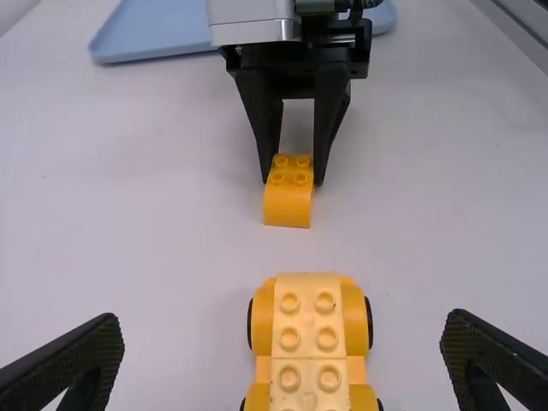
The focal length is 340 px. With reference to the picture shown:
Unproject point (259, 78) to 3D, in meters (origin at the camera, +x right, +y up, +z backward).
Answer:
(-0.014, 0.083, -0.213)

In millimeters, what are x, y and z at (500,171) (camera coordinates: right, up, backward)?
(162, 27, -245)

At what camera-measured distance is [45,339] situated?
0.19 metres

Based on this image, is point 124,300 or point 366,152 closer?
point 124,300

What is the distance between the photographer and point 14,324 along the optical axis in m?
0.20

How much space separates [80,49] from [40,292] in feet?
1.21

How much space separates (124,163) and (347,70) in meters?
0.20

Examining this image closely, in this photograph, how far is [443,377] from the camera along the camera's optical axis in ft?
0.54

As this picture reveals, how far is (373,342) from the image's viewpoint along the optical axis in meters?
0.18

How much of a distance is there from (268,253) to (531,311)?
0.15 metres

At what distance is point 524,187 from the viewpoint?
0.768 ft

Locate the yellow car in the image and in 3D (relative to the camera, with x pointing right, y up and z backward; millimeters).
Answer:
(308, 330), at (12, -53, -145)

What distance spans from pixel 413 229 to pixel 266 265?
9.9cm

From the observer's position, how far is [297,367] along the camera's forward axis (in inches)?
5.35

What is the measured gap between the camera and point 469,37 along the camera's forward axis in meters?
0.38

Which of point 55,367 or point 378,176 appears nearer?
point 55,367

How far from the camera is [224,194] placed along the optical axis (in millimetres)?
253

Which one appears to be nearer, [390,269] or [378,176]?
[390,269]
